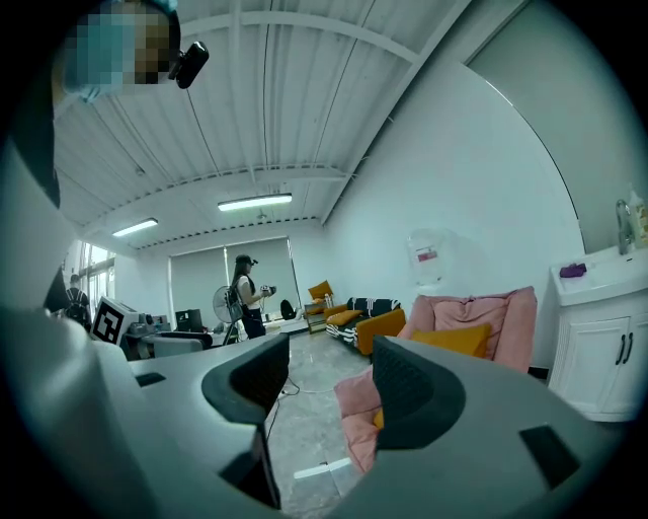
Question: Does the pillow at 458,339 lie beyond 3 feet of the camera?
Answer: nope

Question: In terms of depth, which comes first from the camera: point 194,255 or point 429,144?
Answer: point 429,144

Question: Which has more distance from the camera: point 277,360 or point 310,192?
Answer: point 310,192

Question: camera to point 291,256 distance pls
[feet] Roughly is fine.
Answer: 13 feet

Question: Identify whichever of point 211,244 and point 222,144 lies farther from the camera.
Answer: point 211,244

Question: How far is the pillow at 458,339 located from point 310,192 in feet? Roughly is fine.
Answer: 10 feet

